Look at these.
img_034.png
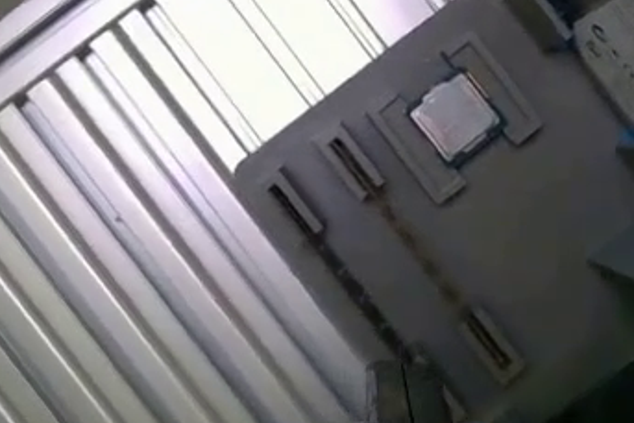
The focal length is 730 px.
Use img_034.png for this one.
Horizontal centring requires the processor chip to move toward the left.
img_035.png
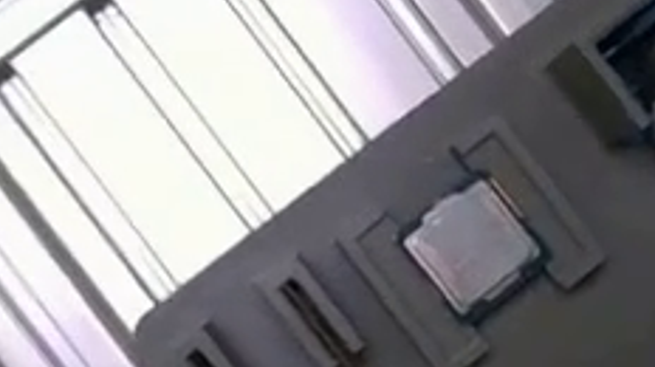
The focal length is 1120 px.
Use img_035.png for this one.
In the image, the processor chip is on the right.
